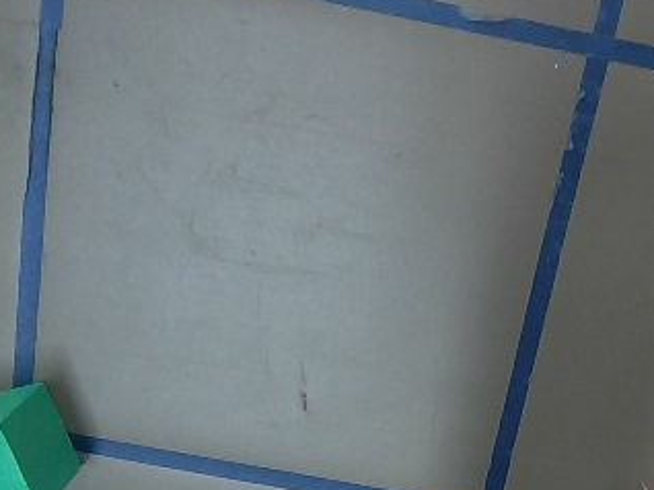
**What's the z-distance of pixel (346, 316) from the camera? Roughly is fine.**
465 mm

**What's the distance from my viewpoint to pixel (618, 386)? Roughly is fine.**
454 mm

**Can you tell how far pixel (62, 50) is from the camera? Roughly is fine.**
452 mm

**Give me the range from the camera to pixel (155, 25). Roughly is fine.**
443 mm

